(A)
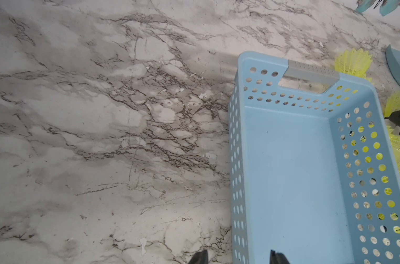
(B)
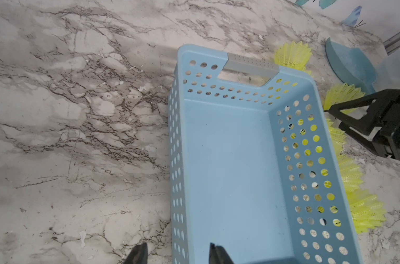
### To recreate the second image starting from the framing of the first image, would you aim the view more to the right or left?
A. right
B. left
A

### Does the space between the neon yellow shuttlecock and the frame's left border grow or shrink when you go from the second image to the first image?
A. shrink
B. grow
B

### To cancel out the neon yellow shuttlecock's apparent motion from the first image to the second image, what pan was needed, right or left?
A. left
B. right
A

